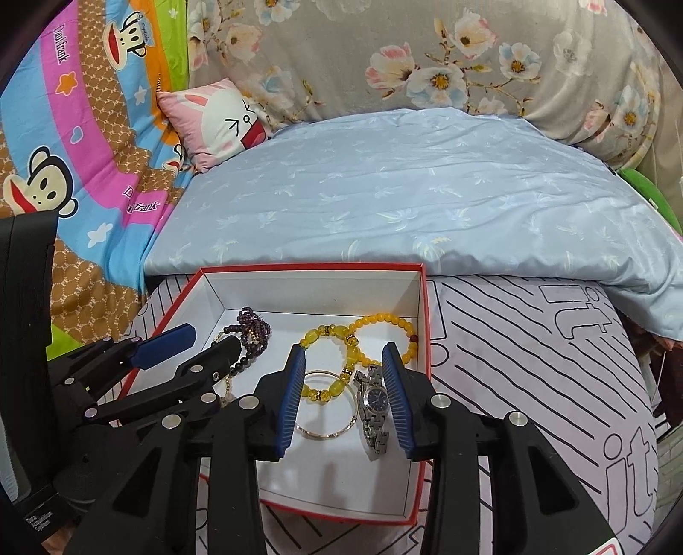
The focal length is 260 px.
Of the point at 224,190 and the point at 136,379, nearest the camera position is the point at 136,379.
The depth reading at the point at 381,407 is 18.2 cm.
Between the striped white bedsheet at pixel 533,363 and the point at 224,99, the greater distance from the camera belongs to the point at 224,99.
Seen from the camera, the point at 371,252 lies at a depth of 27.6 cm.
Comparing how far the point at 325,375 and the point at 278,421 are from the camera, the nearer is the point at 278,421.
